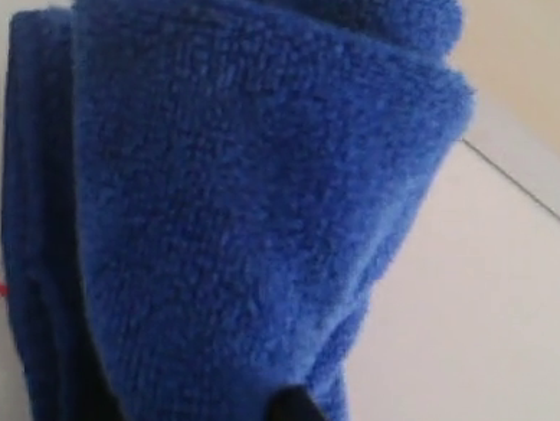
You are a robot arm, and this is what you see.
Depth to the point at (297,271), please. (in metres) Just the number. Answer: 0.092
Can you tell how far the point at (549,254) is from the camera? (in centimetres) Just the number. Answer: 18.6
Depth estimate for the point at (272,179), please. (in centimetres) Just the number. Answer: 8.9
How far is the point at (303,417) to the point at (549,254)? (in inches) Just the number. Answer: 4.6
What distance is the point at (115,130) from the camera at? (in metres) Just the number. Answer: 0.086
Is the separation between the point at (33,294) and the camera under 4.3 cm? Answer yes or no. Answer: no
